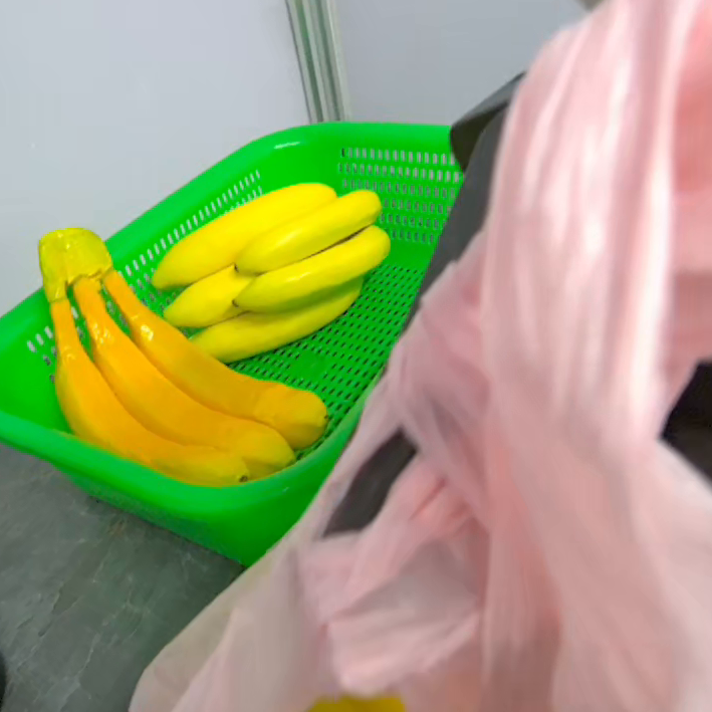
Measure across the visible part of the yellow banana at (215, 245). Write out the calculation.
Real size: about 14.2 cm
Edges: (152, 280), (326, 186)
Apparent size = sqrt((326 - 152)^2 + (280 - 186)^2) = 198 px
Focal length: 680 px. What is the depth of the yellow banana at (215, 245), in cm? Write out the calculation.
Depth = focal length * real size / apparent size = 680 * 14.2 / 198 = 48.8 cm
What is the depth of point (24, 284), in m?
0.577
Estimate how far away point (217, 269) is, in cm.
48.0
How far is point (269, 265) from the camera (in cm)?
46.9
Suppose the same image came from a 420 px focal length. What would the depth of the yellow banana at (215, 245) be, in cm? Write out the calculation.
Depth = focal length * real size / apparent size = 420 * 14.2 / 198 = 30.1 cm
